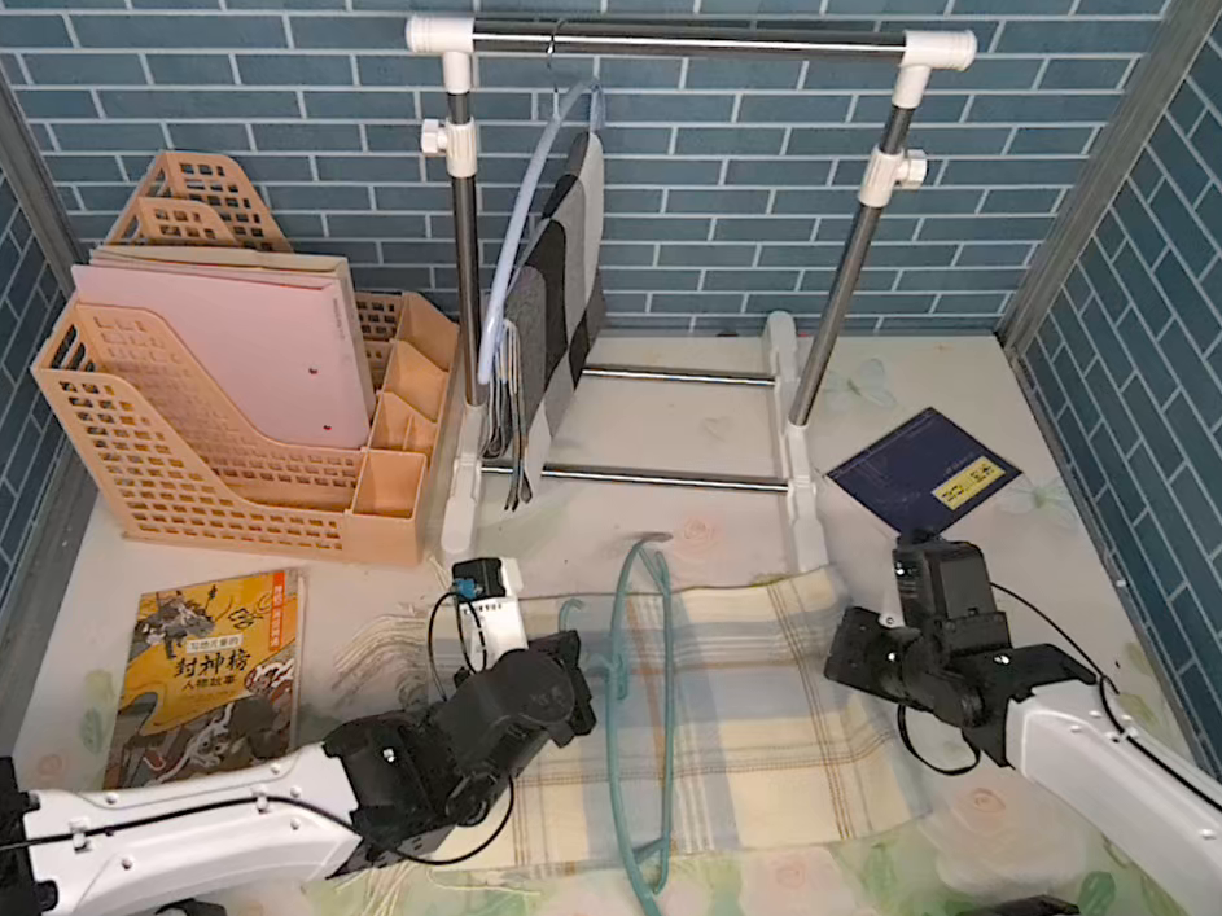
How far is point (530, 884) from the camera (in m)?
0.819
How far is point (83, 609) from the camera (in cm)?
98.6
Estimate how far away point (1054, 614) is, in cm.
79.8
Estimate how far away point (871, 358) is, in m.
1.235
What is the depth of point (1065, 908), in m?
0.671
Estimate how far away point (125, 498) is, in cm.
97.3
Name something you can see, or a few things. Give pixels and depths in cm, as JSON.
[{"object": "pink file folder", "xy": [284, 358], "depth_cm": 92.3}]
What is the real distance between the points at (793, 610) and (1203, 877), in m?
0.493
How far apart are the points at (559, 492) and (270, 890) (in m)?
0.488
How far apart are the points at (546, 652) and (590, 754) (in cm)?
22.3
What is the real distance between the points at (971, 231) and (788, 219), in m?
0.221
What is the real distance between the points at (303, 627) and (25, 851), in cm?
51.7
